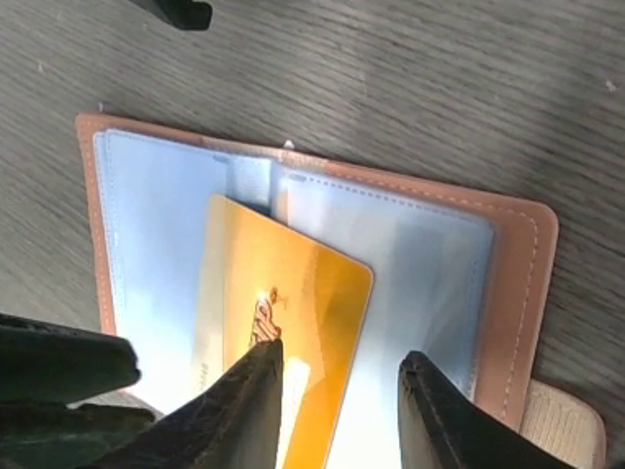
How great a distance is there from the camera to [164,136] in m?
0.197

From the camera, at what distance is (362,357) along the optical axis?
16.5 cm

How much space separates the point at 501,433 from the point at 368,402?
0.265ft

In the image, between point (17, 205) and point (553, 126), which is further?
point (17, 205)

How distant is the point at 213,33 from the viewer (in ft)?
0.582

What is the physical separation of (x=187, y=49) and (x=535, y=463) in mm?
148

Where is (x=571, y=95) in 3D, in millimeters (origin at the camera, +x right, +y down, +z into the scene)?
(50, -27, 123)

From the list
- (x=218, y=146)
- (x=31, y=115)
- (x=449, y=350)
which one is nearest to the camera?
(x=449, y=350)

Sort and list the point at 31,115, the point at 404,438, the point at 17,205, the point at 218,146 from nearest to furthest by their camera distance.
the point at 404,438, the point at 218,146, the point at 31,115, the point at 17,205

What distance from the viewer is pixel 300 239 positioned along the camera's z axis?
0.165 m

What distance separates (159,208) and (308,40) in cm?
7.2

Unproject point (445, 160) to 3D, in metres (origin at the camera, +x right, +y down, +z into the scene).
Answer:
(0.030, -0.016, 0.143)

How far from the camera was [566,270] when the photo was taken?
0.429ft

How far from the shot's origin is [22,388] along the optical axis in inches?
6.67

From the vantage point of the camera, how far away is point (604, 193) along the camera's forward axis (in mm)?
123

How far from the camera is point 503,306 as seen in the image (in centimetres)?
13.9

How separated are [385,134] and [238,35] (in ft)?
0.166

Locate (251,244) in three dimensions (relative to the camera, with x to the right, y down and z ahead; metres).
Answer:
(-0.017, 0.003, 0.177)

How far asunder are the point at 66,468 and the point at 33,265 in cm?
13.7

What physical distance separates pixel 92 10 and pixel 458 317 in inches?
5.82

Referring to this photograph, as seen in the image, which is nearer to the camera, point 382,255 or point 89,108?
point 382,255

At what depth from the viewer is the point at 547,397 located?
140mm
